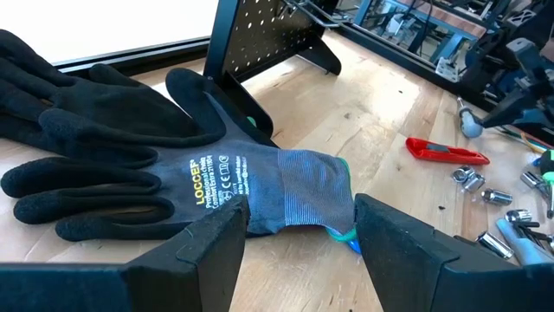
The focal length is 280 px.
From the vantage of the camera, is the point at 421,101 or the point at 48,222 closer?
the point at 48,222

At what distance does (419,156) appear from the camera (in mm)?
360

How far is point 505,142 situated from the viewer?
50.6 centimetres

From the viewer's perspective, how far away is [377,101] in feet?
1.51

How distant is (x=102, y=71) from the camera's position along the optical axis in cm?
25.1

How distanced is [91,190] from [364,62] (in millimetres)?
563

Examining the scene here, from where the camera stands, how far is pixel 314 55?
489 millimetres

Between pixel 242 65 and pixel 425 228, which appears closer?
pixel 425 228

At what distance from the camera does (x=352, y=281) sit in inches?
8.04

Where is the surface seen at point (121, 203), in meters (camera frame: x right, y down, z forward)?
(-0.098, 0.028, 0.174)

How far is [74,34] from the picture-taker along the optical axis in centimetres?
31.4

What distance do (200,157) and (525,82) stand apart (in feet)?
1.53

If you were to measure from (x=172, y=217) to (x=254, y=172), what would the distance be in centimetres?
6.2

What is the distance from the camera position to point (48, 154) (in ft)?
0.67

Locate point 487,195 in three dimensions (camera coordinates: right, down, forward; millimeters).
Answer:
(255, 45, 338)

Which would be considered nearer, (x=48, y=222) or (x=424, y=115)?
(x=48, y=222)

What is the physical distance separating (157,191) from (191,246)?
0.14 m
